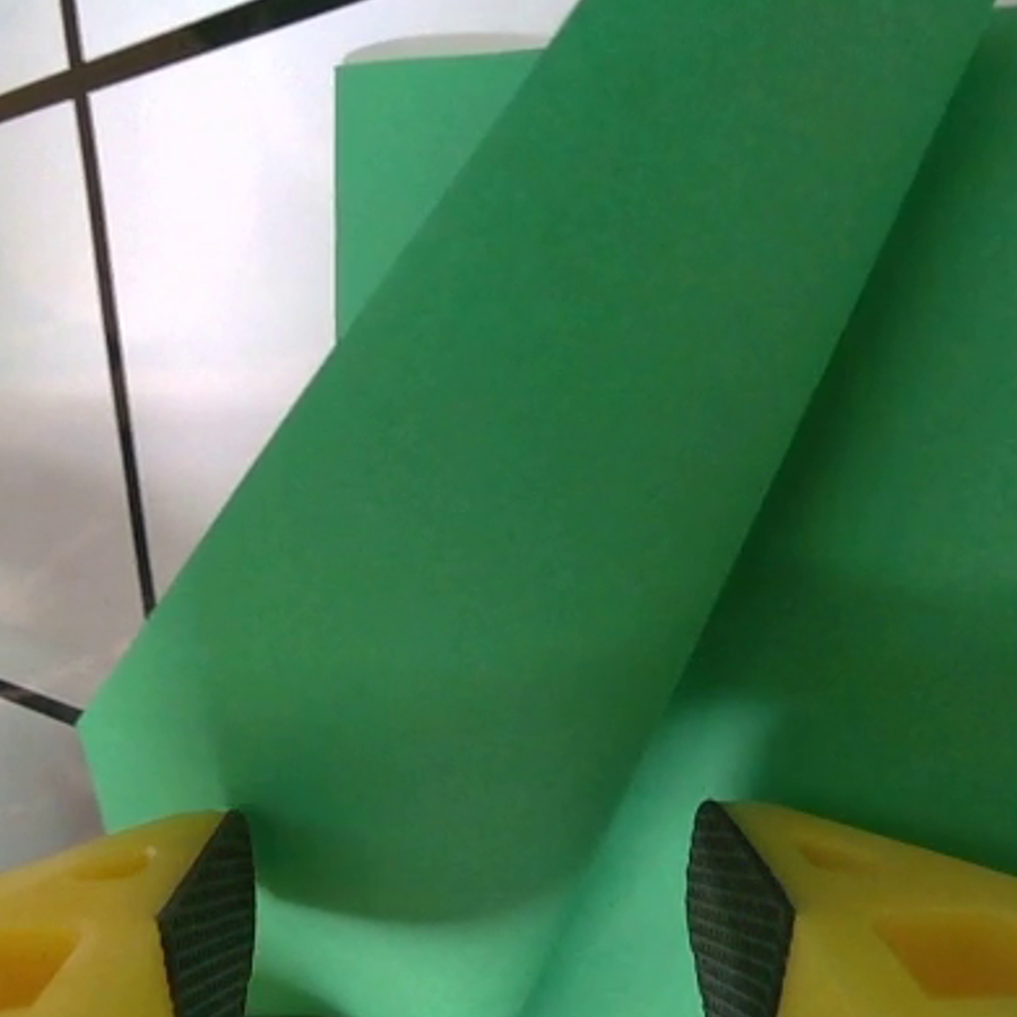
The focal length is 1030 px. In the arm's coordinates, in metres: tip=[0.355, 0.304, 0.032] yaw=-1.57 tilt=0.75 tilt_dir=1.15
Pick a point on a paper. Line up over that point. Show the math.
Paper: at (633, 422)
Where the gripper would land: (472, 861)
Error right in the picture ≈ 0.017 m
Error up in the picture ≈ 0.041 m
Picture right, in the arm's axes = (cos(yaw), sin(yaw)) = (cos(-1.57), sin(-1.57)) = (0.001, -1.000)
Picture up, in the arm's axes = (-sin(yaw), cos(yaw)) = (1.000, 0.001)
Move = error right × picture right + error up × picture up = 0.017 × (0.001, -1.000) + 0.041 × (1.000, 0.001) = (0.041, -0.017) m
Target = tip + move = (0.355, 0.304) + (0.041, -0.017) = (0.396, 0.287) m
Distance to move = √(0.041² + (-0.017)²) = 0.044 m
Lined up before the move (within 0.02 m)? 0.044 ≥ 0.02, so no
